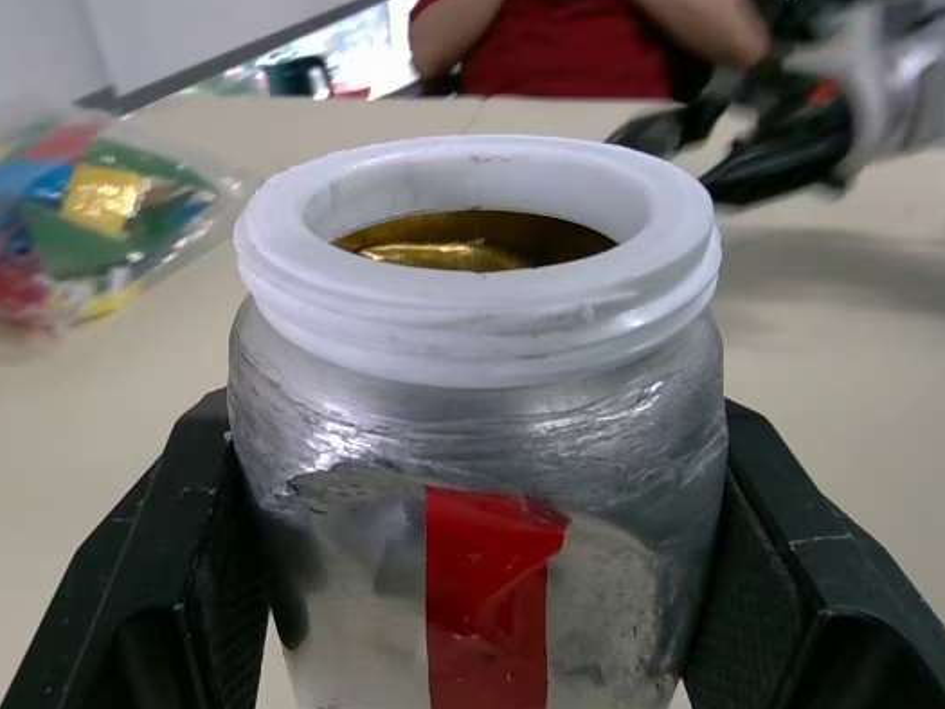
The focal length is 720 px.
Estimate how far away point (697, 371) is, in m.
0.06
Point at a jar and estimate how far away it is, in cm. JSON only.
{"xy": [483, 445], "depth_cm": 5.7}
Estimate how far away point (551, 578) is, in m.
0.06
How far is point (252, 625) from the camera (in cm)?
7.6
